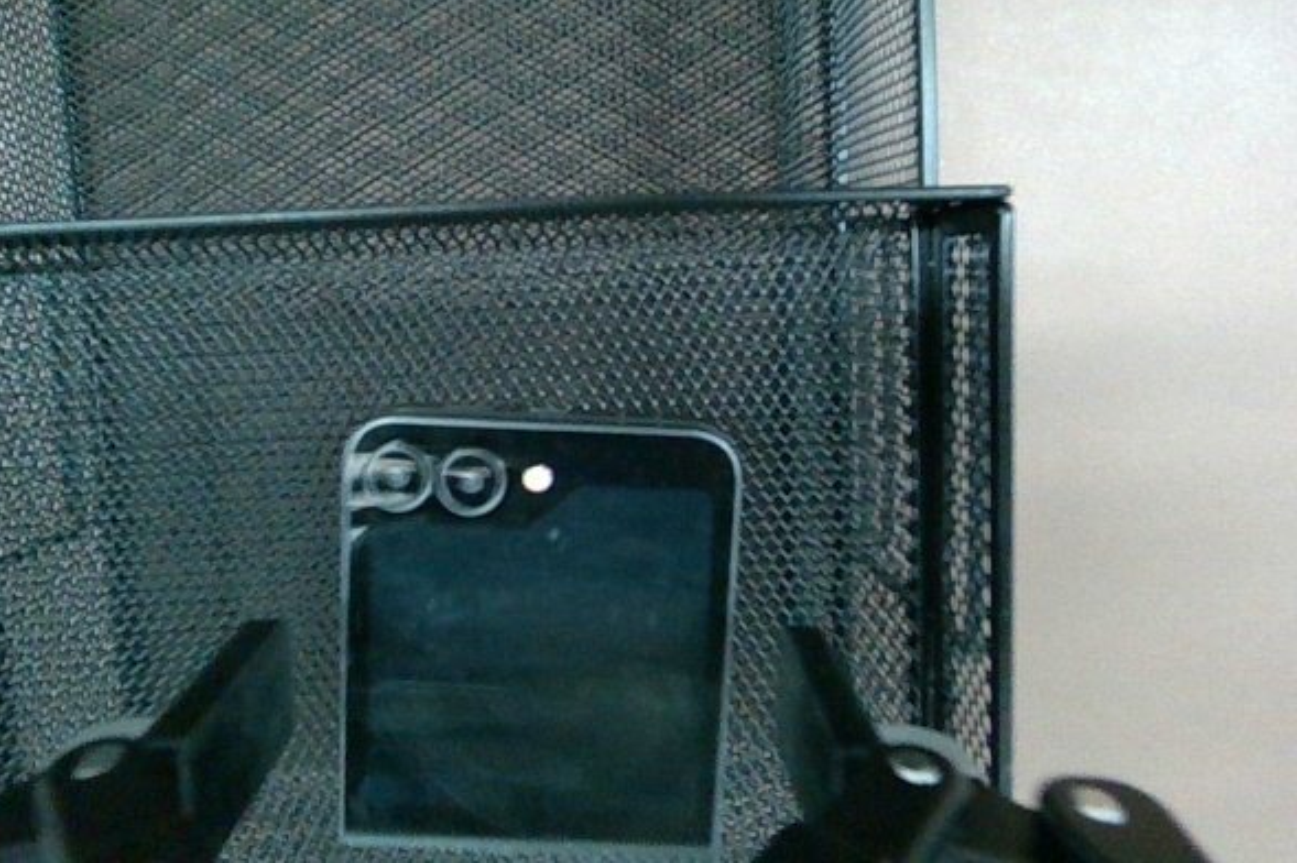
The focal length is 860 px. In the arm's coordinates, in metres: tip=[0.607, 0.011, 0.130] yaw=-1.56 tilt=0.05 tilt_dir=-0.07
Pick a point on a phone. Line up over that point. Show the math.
Phone: at (540, 564)
Going straight down, the gripper lands at: (541, 648)
Error right in the picture: about 0.000 m
Error up in the picture: about 0.018 m
Picture right, in the arm's axes = (cos(yaw), sin(yaw)) = (cos(-1.56), sin(-1.56)) = (0.011, -1.000)
Picture up, in the arm's axes = (-sin(yaw), cos(yaw)) = (1.000, 0.011)
Move = error right * picture right + error up * picture up = 0.000 * (0.011, -1.000) + 0.018 * (1.000, 0.011) = (0.018, 0.000) m
Target = tip + move = (0.607, 0.011) + (0.018, 0.000) = (0.625, 0.011) m
Distance to move = sqrt(0.018^2 + 0.000^2) = 0.018 m
Lined up before the move (within 0.02 m)? 0.018 < 0.02, so yes
